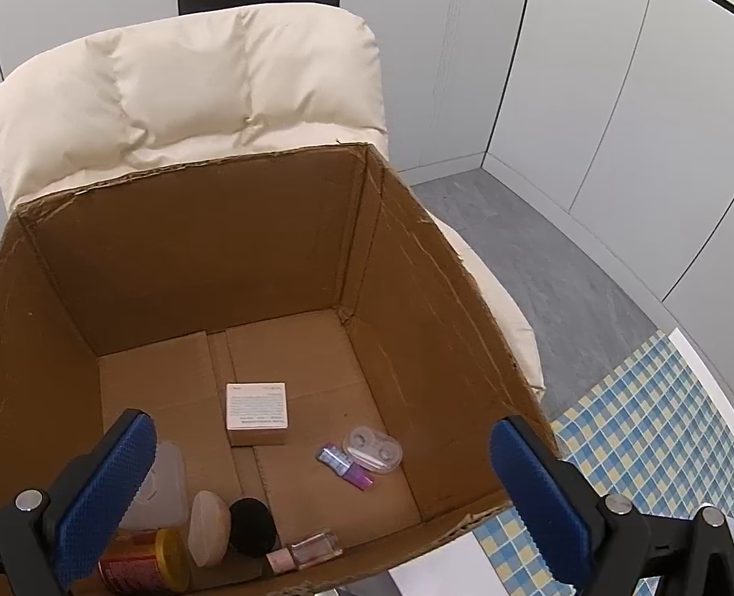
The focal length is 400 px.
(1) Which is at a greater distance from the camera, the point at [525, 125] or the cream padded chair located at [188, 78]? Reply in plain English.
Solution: I'd go with the point at [525, 125].
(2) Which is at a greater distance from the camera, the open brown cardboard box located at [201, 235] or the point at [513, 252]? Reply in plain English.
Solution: I'd go with the point at [513, 252].
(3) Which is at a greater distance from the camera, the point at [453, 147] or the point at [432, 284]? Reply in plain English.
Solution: I'd go with the point at [453, 147].
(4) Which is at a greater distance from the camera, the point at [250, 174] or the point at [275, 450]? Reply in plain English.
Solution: I'd go with the point at [275, 450].
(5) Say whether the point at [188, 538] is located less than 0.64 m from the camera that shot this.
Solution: Yep.
